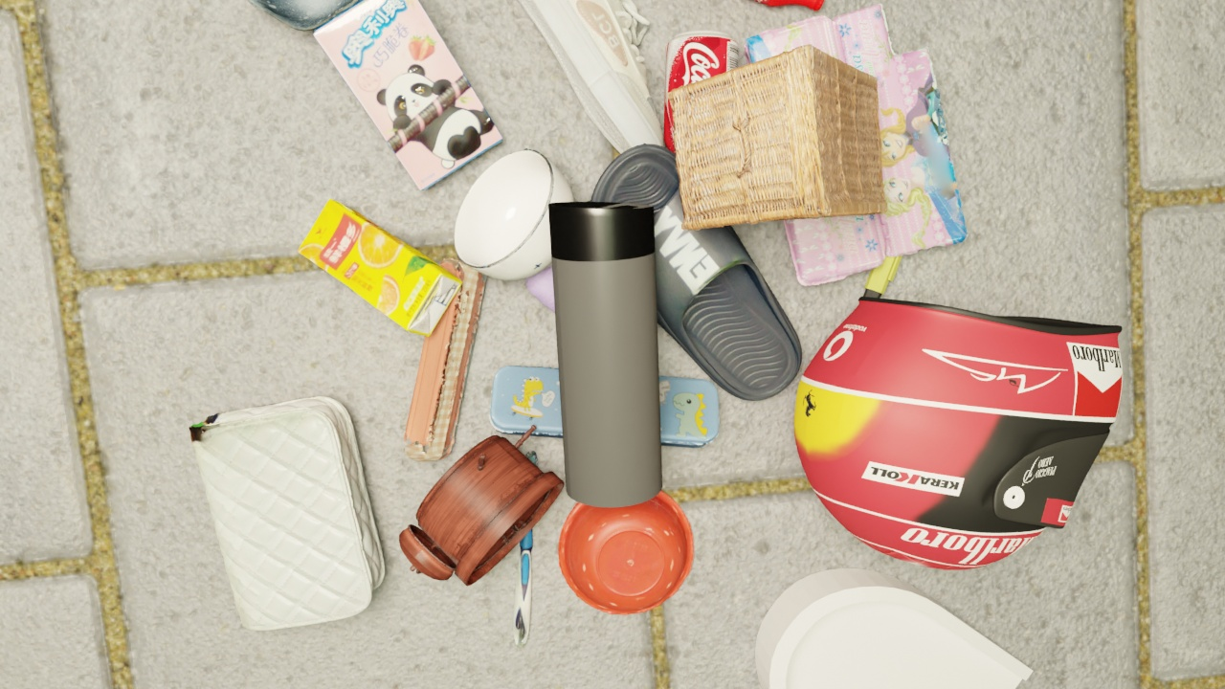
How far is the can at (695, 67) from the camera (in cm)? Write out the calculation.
Opposite edges: (737, 44), (663, 141)
Actual size: about 10.7 cm
Size in the image = sqrt((737 - 663)^2 + (141 - 44)^2) = 122 px
Focal length: about 880 px
Depth = focal length * actual size / size in the image = 880 * 10.7 / 122 = 77.2 cm
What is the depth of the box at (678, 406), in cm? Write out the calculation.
Opposite edges: (491, 397), (719, 414)
Actual size: about 20.7 cm
Size in the image = sqrt((719 - 491)^2 + (414 - 397)^2) = 229 px
Depth = focal length * actual size / size in the image = 880 * 20.7 / 229 = 79.5 cm
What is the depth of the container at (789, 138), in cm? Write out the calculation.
Opposite edges: (672, 140), (881, 141)
Actual size: about 16.3 cm
Size in the image = sqrt((881 - 672)^2 + (141 - 140)^2) = 209 px
Depth = focal length * actual size / size in the image = 880 * 16.3 / 209 = 68.6 cm
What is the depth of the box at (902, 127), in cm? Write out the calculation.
Opposite edges: (810, 17), (866, 271)
Actual size: about 23.3 cm
Size in the image = sqrt((866 - 810)^2 + (271 - 17)^2) = 260 px
Depth = focal length * actual size / size in the image = 880 * 23.3 / 260 = 78.9 cm
